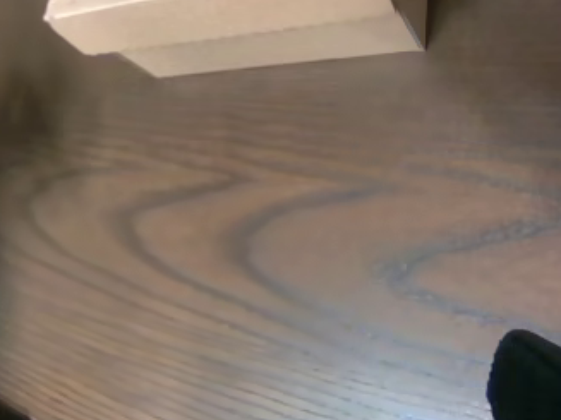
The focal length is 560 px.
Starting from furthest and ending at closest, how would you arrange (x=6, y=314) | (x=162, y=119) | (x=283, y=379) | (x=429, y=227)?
(x=6, y=314) > (x=162, y=119) > (x=283, y=379) > (x=429, y=227)

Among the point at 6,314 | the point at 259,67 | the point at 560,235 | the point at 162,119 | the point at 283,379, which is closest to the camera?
the point at 560,235

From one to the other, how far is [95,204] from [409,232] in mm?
228

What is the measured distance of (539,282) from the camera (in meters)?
0.271

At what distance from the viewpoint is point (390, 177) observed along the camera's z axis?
1.015ft

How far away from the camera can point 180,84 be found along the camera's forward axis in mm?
385

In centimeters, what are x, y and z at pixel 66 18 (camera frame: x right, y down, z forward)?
(-12.0, -10.8, 29.5)

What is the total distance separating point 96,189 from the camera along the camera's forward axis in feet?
1.326

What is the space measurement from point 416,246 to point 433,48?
0.109 meters

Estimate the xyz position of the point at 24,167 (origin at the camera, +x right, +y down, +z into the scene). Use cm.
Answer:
(-21.4, -3.6, 44.5)

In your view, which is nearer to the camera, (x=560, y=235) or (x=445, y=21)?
(x=560, y=235)

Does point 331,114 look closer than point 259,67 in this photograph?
Yes

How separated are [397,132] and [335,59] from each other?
2.44 inches

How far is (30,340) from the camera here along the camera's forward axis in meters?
0.409

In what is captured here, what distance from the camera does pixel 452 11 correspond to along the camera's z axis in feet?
1.013

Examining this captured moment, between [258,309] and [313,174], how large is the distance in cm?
8.6

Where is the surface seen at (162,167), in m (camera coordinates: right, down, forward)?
(-0.083, -0.030, 0.380)

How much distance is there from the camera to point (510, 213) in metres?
0.281

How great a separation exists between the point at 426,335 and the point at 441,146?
0.317 ft

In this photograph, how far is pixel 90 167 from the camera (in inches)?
16.16

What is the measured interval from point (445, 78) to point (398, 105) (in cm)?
2.8

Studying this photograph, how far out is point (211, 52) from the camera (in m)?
0.332

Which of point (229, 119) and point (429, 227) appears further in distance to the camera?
point (229, 119)
